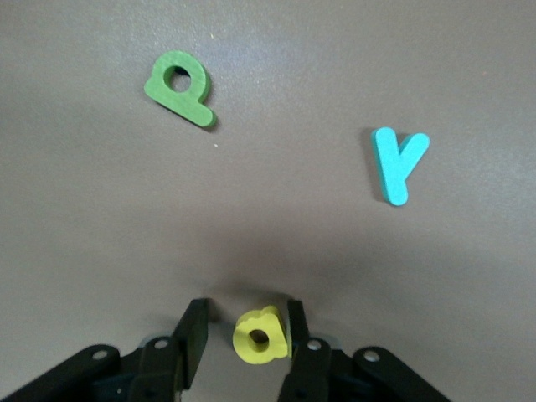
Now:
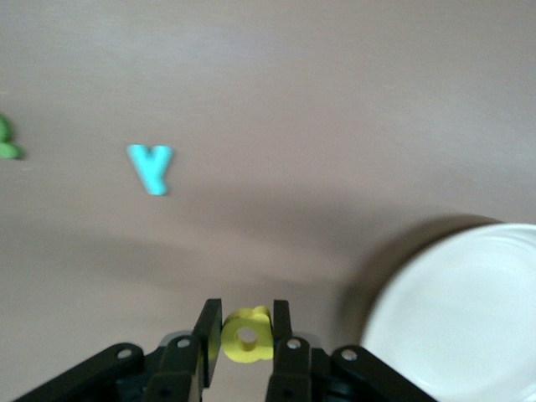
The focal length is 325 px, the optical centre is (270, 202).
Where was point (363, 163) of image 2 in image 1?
out of view
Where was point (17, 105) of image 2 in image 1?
[225, 55]
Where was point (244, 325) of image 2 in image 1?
moved
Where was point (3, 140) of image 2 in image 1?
[201, 100]
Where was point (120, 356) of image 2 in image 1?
on the gripper
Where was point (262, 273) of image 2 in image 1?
[507, 340]
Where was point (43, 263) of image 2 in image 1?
[203, 282]
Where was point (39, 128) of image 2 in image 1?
[247, 90]
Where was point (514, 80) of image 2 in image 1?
out of view
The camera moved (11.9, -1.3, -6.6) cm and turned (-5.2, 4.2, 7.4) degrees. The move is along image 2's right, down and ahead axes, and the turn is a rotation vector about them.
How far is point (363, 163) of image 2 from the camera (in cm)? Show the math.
Same point in image 1: out of view, so can't triangulate
Estimated depth: about 22.7 cm
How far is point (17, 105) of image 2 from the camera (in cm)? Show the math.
Same point in image 1: (225, 55)
Lens distortion: small
With the camera's turn undone = (225, 55) rotated by (5.2, -4.2, -7.4) degrees = (176, 24)
Shift in x = 176 - 17 = 159 px
Pixels from centre = 176 - 270 = -94 px
Depth = (focal length * move right - pixels from centre * move ahead) / shift = (325 * 11.9 - (-94) * (-6.6)) / 159 = (3867.5 - 620.4) / 159 = 3247.1 / 159 = 20.4 cm
